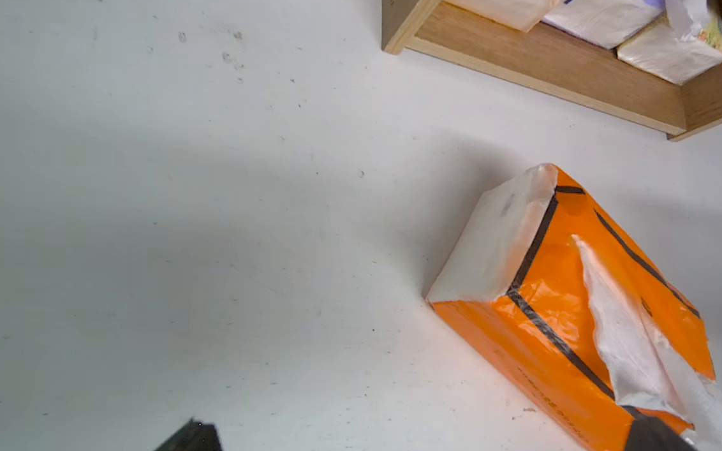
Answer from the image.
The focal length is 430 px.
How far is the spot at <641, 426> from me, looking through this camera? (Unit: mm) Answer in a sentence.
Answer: From the lens, the spot at <641, 426> is about 85 millimeters away.
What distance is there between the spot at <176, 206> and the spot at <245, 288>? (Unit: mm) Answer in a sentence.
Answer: From the spot at <176, 206> to the spot at <245, 288> it is 48 millimeters.
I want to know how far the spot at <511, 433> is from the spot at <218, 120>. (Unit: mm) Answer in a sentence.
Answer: Going straight from the spot at <511, 433> to the spot at <218, 120> covers 236 millimeters.
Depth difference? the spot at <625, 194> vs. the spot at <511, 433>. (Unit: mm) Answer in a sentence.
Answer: Behind the spot at <511, 433>, at a greater camera distance, sits the spot at <625, 194>, by 87 millimeters.
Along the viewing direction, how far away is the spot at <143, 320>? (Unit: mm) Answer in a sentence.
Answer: Looking through the camera, the spot at <143, 320> is about 205 millimeters away.
